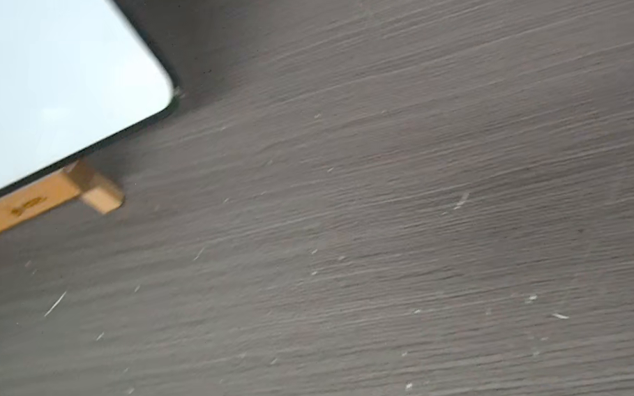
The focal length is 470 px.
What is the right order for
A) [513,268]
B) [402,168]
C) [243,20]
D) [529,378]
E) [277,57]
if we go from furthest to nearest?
[243,20] > [277,57] > [402,168] > [513,268] > [529,378]

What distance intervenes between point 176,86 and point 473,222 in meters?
0.223

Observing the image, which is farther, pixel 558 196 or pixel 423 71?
pixel 423 71

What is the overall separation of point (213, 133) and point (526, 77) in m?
0.265

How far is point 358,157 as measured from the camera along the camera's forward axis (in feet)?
1.144

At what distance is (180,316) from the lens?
38.1cm

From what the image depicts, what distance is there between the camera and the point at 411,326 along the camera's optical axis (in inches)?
11.16

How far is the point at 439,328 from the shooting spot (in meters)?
0.274

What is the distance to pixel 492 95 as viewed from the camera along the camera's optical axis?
1.017ft

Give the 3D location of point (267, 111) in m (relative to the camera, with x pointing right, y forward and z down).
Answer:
(-0.037, 0.412, -0.066)

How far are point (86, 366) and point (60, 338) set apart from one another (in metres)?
0.042

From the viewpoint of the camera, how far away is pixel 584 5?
0.297m

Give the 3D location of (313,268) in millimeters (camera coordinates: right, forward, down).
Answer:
(0, 335, 47)

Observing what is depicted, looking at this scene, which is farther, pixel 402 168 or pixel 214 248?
pixel 214 248

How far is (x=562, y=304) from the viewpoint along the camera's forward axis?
241 mm

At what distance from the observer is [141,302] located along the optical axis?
1.331 ft

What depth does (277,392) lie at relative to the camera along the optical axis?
0.316 metres

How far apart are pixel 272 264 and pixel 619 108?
10.05 inches

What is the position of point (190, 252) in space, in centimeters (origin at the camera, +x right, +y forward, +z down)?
(-9.3, 39.8, 4.1)

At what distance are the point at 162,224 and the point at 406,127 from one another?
0.219 metres

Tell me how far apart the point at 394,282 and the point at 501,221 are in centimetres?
7.8

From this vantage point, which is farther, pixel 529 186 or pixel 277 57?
pixel 277 57

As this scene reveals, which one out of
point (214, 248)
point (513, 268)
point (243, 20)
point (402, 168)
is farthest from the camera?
point (243, 20)
